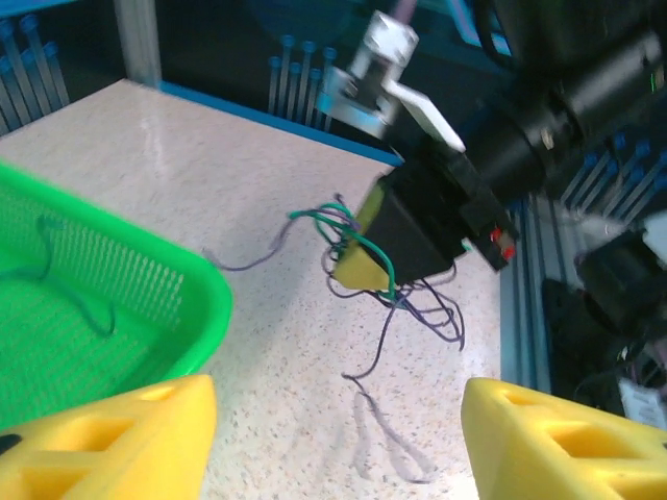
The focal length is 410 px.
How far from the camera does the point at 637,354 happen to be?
454 mm

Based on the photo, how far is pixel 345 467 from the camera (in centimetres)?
32.8

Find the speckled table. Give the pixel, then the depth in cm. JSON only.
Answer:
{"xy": [210, 177], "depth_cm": 56.8}

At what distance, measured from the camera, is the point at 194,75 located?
0.749 m

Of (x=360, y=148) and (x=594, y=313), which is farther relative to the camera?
(x=360, y=148)

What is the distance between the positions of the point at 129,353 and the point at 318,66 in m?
0.524

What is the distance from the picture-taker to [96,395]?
1.080 ft

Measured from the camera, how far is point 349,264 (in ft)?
0.793

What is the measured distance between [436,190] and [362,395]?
0.758 ft

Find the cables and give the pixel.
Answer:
(417, 304)

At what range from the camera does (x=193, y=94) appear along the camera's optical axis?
758mm

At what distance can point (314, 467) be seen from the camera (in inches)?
12.74

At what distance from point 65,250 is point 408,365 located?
1.135ft

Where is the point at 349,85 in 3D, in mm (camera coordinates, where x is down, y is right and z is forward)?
(-82, 8, 202)

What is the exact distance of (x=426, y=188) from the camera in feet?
0.721

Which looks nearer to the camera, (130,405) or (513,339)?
(130,405)

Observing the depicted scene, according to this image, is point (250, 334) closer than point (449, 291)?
Yes

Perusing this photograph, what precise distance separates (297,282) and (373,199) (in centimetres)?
23.8

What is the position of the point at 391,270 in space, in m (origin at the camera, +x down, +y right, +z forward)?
(0.012, 0.033, 0.233)
